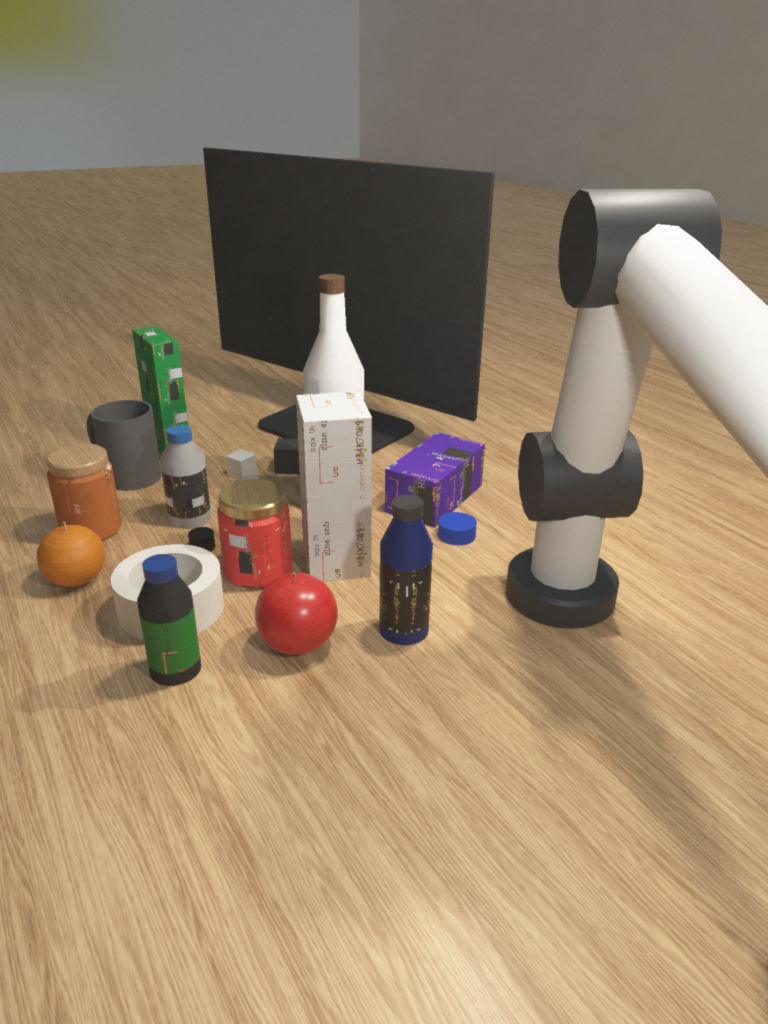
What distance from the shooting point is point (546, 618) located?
82.0 centimetres

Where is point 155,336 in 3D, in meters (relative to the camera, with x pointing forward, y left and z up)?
(1.116, 0.327, 0.251)

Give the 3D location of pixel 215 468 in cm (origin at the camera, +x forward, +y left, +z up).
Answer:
(115.0, 24.9, 6.4)

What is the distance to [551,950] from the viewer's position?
0.52m

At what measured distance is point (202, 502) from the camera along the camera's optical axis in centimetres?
99.1

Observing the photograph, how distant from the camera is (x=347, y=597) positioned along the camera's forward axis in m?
0.87

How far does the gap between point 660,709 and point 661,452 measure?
59.5cm

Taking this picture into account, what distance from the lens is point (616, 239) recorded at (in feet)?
1.95

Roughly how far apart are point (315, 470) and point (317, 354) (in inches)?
7.44

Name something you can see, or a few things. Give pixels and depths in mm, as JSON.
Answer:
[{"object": "cap", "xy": [202, 538], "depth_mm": 936}, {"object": "box", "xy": [335, 484], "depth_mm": 838}]

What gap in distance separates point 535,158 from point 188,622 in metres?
4.06

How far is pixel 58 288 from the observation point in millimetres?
2098

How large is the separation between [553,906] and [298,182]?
0.99m

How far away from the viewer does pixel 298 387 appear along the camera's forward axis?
145.2 cm

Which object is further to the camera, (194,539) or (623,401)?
(194,539)

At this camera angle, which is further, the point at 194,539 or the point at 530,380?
the point at 530,380

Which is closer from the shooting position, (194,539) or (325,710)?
(325,710)

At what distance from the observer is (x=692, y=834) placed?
601mm
